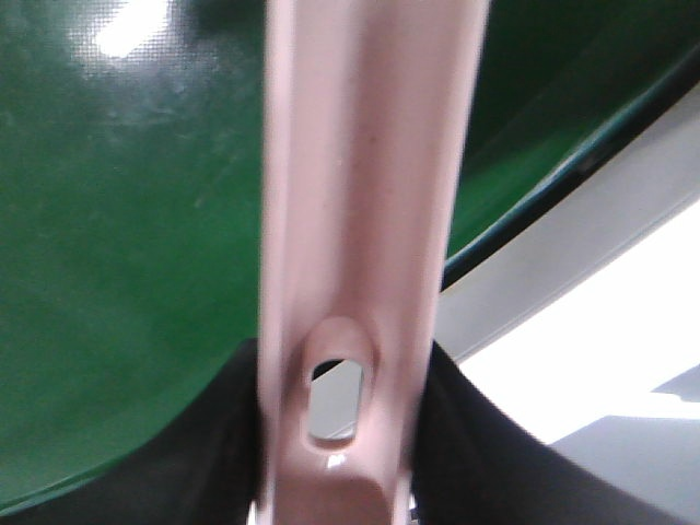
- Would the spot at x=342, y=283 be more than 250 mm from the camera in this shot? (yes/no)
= No.
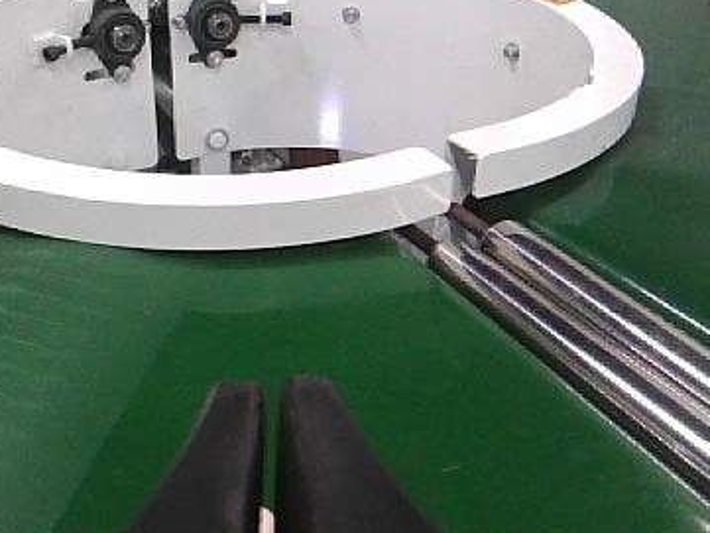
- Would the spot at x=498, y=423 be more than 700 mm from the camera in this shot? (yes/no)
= No.
